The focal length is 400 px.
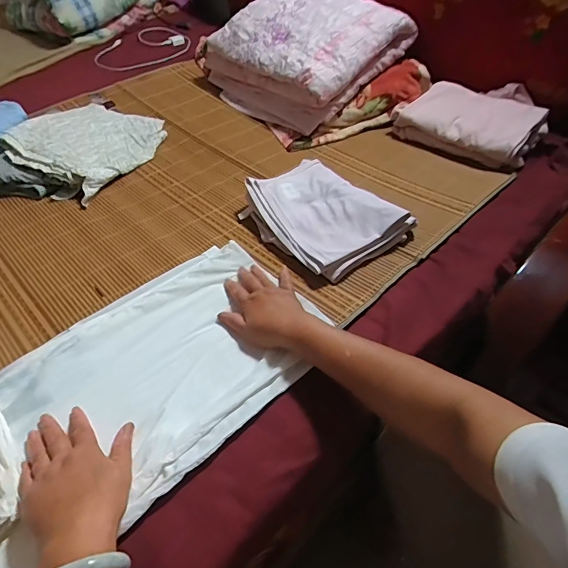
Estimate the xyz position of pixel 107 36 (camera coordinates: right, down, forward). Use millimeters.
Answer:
(-579, -814, 1320)

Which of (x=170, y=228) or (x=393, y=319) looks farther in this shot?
(x=170, y=228)

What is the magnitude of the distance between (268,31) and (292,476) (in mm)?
1002

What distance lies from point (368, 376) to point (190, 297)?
300 millimetres

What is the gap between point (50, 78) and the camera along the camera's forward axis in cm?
112.4

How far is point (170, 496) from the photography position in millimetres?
416

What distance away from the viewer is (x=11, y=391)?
1.619 ft

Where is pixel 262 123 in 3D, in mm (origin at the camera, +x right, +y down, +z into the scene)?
(-54, -405, 1014)

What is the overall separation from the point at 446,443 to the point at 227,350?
295mm

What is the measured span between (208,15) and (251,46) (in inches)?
29.59

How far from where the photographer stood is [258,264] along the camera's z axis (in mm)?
679

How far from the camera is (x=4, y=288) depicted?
0.626 metres

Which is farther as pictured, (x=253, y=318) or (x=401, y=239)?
(x=401, y=239)

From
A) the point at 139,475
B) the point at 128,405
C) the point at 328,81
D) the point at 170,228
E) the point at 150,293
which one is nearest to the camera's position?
the point at 139,475

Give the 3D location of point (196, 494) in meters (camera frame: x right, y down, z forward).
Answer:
(-0.092, 0.221, 0.423)

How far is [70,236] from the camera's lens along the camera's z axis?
2.348ft

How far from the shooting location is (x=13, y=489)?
1.335ft

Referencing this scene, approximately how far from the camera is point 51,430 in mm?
456

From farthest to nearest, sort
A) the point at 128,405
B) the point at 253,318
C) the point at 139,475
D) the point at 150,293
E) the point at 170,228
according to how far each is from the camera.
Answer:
the point at 170,228
the point at 150,293
the point at 253,318
the point at 128,405
the point at 139,475

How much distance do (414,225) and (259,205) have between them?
27.3 centimetres

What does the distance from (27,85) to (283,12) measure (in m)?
0.723

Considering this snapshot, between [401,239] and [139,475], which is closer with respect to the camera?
[139,475]

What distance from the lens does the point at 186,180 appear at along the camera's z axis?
860 mm
